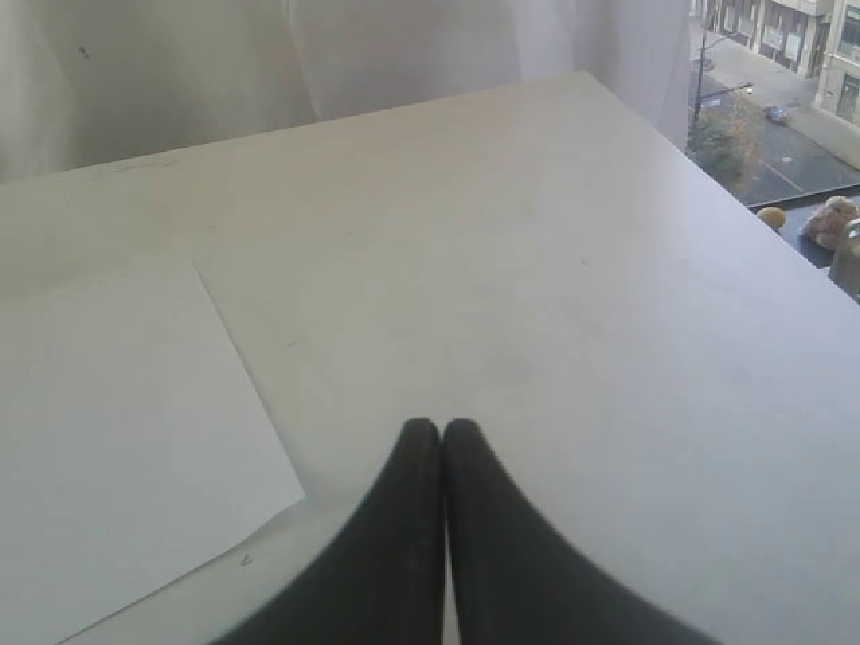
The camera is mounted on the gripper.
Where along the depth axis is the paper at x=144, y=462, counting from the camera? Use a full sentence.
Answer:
Along the camera's viewing axis, the paper is 335 mm out.
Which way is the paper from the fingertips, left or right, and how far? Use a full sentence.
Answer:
Lining my fingers up with the paper takes a sideways move of 142 mm to the left.
